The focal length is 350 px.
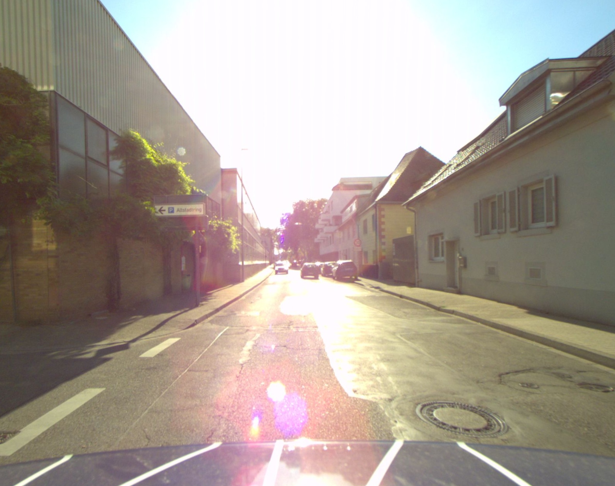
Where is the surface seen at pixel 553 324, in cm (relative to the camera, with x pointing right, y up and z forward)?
(545, -185, 827)

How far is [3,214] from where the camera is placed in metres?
7.26

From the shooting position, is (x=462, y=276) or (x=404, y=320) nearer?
(x=404, y=320)

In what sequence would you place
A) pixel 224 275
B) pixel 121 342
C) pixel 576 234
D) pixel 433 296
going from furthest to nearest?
pixel 224 275, pixel 433 296, pixel 576 234, pixel 121 342

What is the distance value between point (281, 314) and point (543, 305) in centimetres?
716

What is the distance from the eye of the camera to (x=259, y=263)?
169ft

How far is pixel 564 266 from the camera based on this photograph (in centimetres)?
887

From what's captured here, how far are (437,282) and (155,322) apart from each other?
41.8 ft

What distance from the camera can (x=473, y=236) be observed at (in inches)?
524

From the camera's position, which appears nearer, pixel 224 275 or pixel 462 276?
pixel 462 276

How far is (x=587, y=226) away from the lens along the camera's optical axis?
8.23 m

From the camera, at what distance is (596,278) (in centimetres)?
800

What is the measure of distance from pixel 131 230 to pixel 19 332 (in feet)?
11.7

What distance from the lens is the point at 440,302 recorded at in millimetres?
12446

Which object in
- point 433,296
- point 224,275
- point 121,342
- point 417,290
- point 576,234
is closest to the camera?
point 121,342

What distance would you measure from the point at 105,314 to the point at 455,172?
12.6 meters

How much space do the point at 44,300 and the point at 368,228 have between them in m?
27.4

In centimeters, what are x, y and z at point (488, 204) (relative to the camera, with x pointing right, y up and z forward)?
(606, 125, 1262)

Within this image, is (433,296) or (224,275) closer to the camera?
(433,296)

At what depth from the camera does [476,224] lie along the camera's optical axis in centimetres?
1302

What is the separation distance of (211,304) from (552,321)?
1037 centimetres

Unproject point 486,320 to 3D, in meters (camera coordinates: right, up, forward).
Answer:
(4.34, -1.92, 8.92)

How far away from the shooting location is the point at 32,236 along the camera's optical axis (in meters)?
7.68
